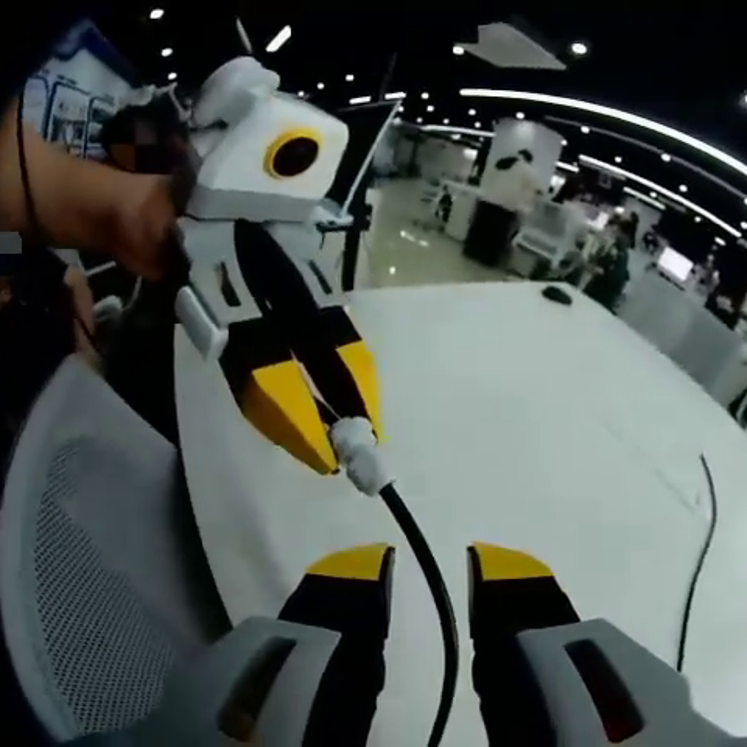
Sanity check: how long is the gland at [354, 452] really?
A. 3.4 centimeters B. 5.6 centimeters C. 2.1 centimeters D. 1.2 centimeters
A. 3.4 centimeters
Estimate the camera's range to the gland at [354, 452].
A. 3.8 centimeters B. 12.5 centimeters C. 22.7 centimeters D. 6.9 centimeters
B. 12.5 centimeters
